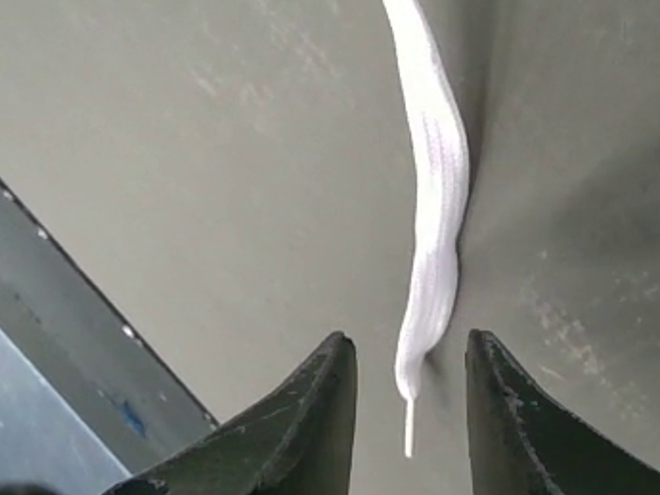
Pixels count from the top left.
Out of the surface at column 50, row 188 and the surface at column 8, row 245, which is closer in?
the surface at column 50, row 188
Of the surface at column 613, row 138 and the surface at column 106, row 365, is the latter farther from the camera?
yes
Given 42 centimetres, is the surface at column 87, row 159 nearer the camera than that?
yes
Tell me how far into the scene the surface at column 199, row 287 sits, measured from the camera. In cm, please. Don't use digits.
twenty-six centimetres
At what distance from the camera does the surface at column 341, row 348 appear, in cm? Don't use digits.
thirteen centimetres
Estimate how far the surface at column 341, row 348 lies from the surface at column 8, row 245 in the physical scene. In cm, please. Don't use digits.
twenty-six centimetres
Now find how far the surface at column 50, row 188 is from the surface at column 87, row 159. In cm, please. Don't use digits.
four centimetres
